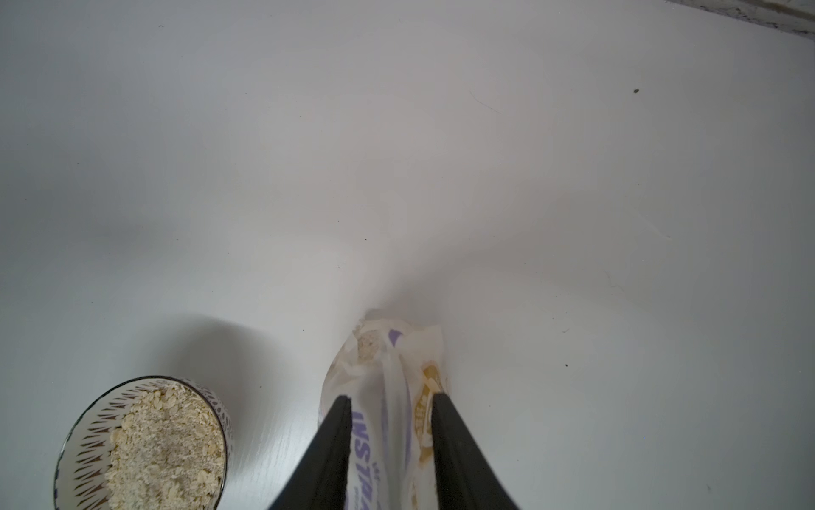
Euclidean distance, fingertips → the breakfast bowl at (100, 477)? 0.273 m
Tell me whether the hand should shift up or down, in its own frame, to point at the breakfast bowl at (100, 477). down
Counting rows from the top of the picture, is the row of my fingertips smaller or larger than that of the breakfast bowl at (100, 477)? smaller
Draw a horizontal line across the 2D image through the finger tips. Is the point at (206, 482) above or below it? below
